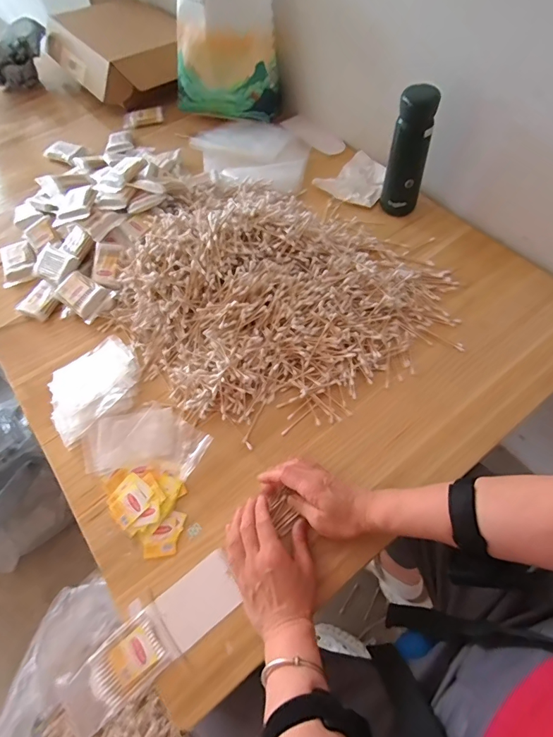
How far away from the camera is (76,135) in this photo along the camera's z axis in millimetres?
965

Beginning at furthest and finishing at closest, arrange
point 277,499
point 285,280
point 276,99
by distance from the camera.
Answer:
point 276,99 → point 285,280 → point 277,499

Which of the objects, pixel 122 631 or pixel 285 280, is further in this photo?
pixel 285 280

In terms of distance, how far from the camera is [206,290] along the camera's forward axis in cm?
57.9

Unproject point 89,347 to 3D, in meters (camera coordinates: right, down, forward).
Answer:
(-0.296, -0.034, 0.636)

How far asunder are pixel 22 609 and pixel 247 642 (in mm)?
813

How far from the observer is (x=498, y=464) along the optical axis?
91.7cm

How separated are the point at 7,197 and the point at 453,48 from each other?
84.0cm

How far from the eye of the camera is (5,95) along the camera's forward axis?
1.004 metres

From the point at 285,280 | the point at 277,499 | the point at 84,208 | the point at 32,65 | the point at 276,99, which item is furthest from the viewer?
the point at 32,65

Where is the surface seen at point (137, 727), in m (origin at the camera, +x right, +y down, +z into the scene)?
(-0.240, 0.622, 0.694)

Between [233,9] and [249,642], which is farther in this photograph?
[233,9]

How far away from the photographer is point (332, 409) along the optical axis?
1.765ft

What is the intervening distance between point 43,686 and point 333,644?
0.511m

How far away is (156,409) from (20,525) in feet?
1.963

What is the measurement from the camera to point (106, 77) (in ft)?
2.794

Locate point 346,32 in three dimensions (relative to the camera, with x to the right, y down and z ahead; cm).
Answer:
(11.2, -53.8, 64.0)

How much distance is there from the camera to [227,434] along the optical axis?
1.713 feet

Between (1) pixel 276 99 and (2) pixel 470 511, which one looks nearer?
(2) pixel 470 511

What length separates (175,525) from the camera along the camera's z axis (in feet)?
1.600

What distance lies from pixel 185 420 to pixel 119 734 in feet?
2.080

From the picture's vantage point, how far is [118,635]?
17.05 inches

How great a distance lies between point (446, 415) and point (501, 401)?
7.5cm
